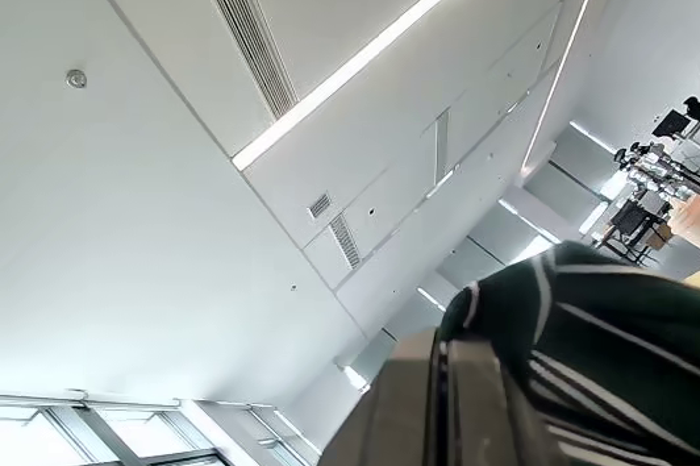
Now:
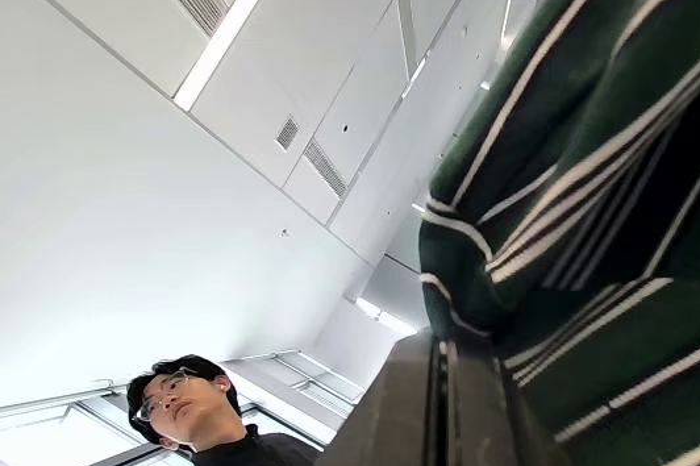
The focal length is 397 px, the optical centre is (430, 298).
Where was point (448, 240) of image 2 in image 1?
moved
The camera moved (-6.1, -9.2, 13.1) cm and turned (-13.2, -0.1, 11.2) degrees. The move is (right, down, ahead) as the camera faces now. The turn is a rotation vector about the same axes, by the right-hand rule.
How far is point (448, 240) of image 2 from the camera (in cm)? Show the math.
In image 1: it moved, so can't triangulate
Estimated depth ≈ 8.3 cm
